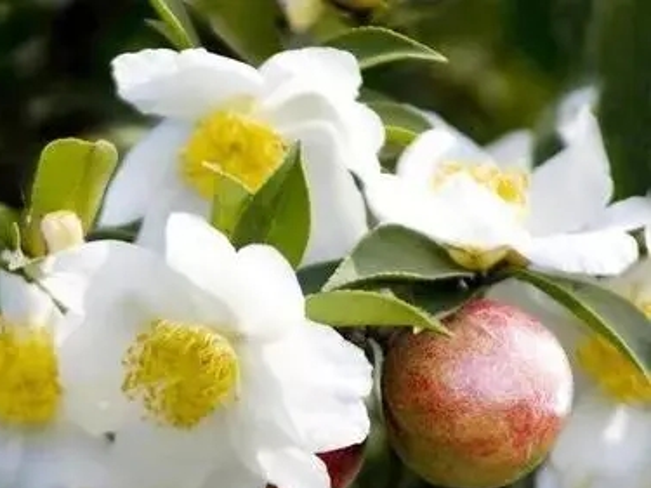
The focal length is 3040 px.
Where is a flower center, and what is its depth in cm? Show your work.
Pixel: (179, 372)
Endpoints: (124, 365), (236, 377)
Span in the image = sqrt((236 - 124)**2 + (377 - 365)**2) = 113 px
Actual span ~ 2.2 cm
Depth = focal length * actual span / span in the image = 3040 * 2.2 / 113 = 59.2 cm
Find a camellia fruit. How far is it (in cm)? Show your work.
Pixel: (476, 396)
Endpoints: (398, 452), (556, 341)
Span in the image = sqrt((556 - 398)**2 + (452 - 341)**2) = 193 px
Actual span ~ 3.8 cm
Depth = focal length * actual span / span in the image = 3040 * 3.8 / 193 = 59.9 cm
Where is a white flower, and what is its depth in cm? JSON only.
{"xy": [214, 381], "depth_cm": 57.9}
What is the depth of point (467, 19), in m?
0.74
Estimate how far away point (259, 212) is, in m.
0.57
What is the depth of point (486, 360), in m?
0.59
